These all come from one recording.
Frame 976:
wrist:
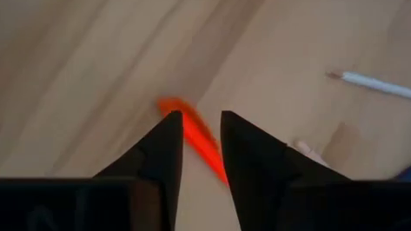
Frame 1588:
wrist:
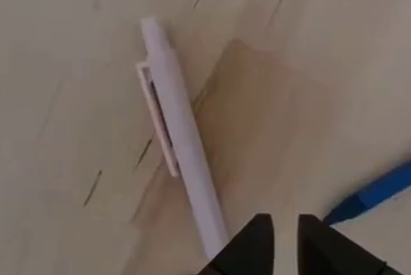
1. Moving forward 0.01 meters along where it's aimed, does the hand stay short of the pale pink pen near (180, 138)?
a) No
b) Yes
b
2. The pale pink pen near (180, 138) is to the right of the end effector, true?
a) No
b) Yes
a
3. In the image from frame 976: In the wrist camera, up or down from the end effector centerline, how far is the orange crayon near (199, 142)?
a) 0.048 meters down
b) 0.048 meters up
a
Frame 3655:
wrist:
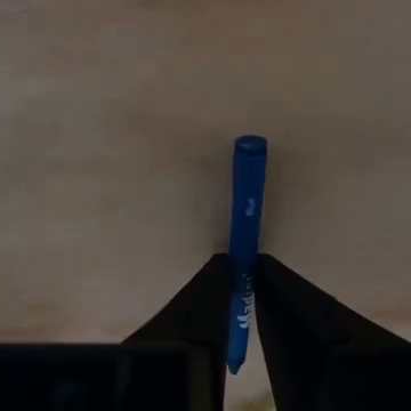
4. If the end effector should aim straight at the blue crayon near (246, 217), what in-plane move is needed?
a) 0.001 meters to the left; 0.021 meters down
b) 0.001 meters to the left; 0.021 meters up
b
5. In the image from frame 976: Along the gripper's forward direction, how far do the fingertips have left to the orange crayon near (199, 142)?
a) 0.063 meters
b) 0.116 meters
a
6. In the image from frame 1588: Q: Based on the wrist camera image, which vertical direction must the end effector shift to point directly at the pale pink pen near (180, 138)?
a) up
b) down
a
